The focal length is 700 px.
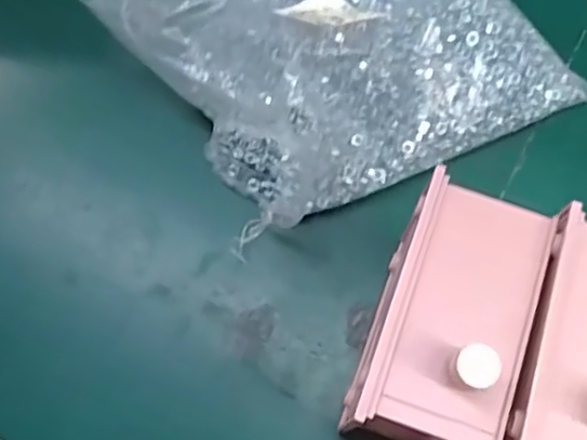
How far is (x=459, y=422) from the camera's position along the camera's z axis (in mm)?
262

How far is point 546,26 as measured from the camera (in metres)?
0.443

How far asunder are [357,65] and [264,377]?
0.585 ft

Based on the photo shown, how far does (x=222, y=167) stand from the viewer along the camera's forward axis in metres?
0.402

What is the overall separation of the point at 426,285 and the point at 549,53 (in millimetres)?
200

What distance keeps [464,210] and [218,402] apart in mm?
168

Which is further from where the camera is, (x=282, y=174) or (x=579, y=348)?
(x=282, y=174)

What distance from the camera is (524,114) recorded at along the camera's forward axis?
0.395m

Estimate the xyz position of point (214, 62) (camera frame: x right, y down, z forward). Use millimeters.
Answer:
(-45, -93, 413)

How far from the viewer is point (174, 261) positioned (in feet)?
1.301

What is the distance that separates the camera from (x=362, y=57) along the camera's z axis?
391 mm

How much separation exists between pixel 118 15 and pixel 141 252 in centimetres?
13.1

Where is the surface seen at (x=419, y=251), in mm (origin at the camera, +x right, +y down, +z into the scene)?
(52, 13, 278)

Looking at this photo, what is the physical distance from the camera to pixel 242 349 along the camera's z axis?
37.5cm

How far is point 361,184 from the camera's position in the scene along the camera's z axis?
38.8 cm

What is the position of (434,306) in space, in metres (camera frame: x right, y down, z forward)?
(0.056, 0.034, 0.273)

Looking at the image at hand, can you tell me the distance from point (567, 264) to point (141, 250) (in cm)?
23.3

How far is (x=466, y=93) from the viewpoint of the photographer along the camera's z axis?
0.380m

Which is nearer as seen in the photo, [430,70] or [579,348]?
[579,348]

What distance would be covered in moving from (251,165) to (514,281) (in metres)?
0.176
